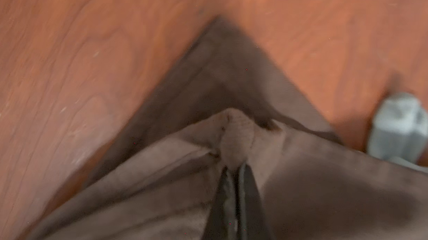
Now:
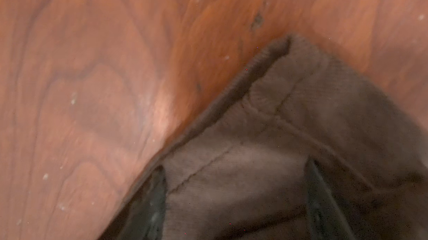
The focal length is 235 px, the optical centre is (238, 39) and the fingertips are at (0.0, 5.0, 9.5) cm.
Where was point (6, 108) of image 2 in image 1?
[49, 59]
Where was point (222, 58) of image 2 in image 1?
[183, 30]
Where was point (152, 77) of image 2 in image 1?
[145, 40]
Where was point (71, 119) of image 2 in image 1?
[92, 66]
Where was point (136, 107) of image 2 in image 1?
[133, 58]
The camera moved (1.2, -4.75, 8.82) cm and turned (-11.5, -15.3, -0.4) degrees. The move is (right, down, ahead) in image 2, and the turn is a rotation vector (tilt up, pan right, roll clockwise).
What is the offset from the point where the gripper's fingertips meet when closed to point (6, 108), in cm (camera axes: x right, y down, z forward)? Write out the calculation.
Same point in image 1: (49, 59)
Lens distortion: small
Without the rotation = (49, 59) rotated by (11.5, 15.3, 0.4) degrees = (135, 11)
Parallax in x = 135 - 6 = 129 px
Pixels from centre = 135 - 238 = -103 px
Depth = (focal length * move right - pixels from centre * move ahead) / parallax = (235 * 1.2 - (-103) * 8.82) / 129 = (282 - (-908.46)) / 129 = 1190.46 / 129 = 9.2 cm
Right of the camera = (x - centre x) * depth / focal length = (6 - 238) * 9.2 / 235 = -9.1 cm
Down from the camera = (y - centre y) * depth / focal length = (108 - 39) * 9.2 / 235 = 2.7 cm
Offset = (right, down, depth) - fingertips = (-9.1, 2.7, 9.2) - (0.0, 5.0, 9.5) = (-9.1, -2.3, -0.3) cm
If I closed now, would that point be between the fingertips? no
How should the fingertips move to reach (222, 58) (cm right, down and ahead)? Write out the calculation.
Same point in image 1: (183, 30)
Lens distortion: small
Without the rotation = (183, 30) rotated by (11.5, 15.3, 0.4) degrees = (247, -18)
Parallax in y = -18 - 58 = -76 px
Pixels from centre = -18 - 39 = -57 px
Depth = (focal length * move down - pixels from centre * move ahead) / parallax = (235 * (-4.75) - (-57) * 8.82) / (-76) = (-1116.25 - (-502.74)) / (-76) = -613.51 / (-76) = 8.1 cm
Right of the camera = (x - centre x) * depth / focal length = (222 - 238) * 8.1 / 235 = -0.6 cm
Down from the camera = (y - centre y) * depth / focal length = (58 - 39) * 8.1 / 235 = 0.7 cm
Offset = (right, down, depth) - fingertips = (-0.6, 0.7, 8.1) - (0.0, 5.0, 9.5) = (-0.6, -4.3, -1.4) cm
If I closed now, would that point be between the fingertips? no
